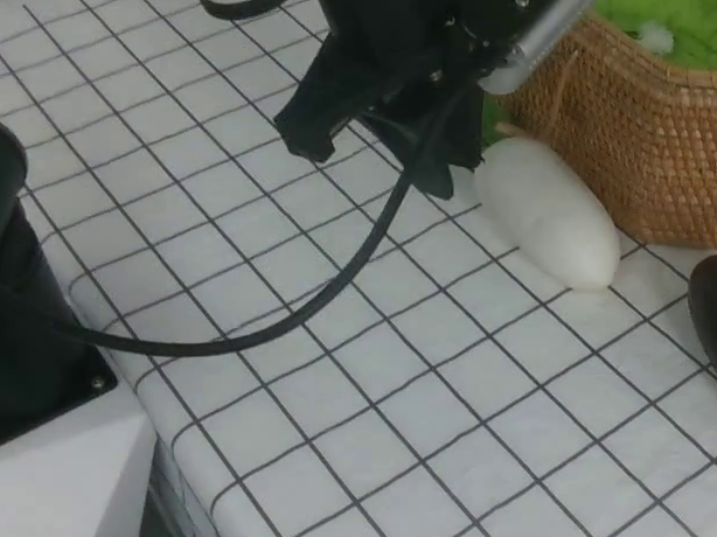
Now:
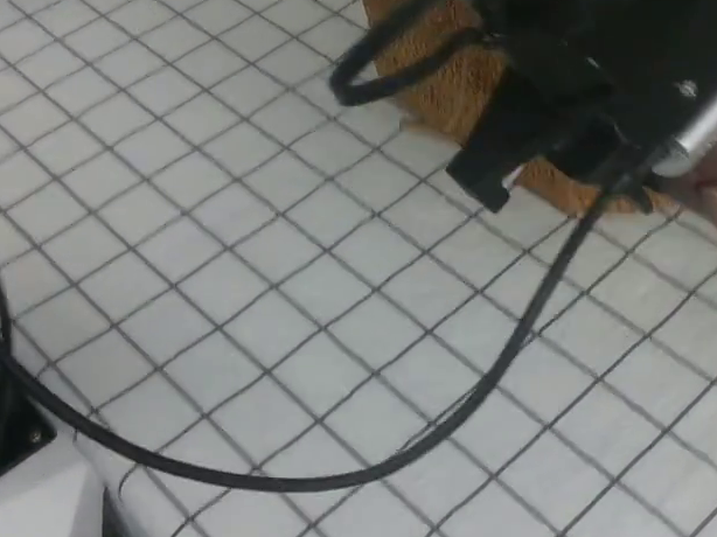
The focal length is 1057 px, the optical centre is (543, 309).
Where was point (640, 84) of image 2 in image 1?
moved
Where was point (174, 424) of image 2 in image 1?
[233, 389]
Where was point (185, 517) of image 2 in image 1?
[234, 478]
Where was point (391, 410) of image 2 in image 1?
[445, 404]
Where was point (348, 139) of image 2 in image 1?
hidden
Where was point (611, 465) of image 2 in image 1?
[655, 486]
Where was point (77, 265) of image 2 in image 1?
[155, 229]
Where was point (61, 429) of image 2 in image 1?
[123, 379]
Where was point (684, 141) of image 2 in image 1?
moved
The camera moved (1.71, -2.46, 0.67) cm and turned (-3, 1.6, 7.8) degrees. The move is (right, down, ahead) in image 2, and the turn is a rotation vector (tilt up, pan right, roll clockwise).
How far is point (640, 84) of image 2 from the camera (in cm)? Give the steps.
In image 1: it moved, so can't triangulate
Depth by eye ≈ 35.3 cm
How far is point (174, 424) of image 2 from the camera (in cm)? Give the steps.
In image 1: (233, 389)
Lens distortion: small
With the camera's turn undone = (233, 389) rotated by (3, -1.6, -7.8) degrees = (212, 378)
Shift in y = 378 - 424 = -46 px
Pixels from centre = 378 - 309 = 69 px
Depth = (focal length * move down - pixels from centre * move ahead) / shift = (1057 * (-2.46) - 69 * 0.67) / (-46) = (-2600.22 - 46.23) / (-46) = -2646.45 / (-46) = 57.5 cm
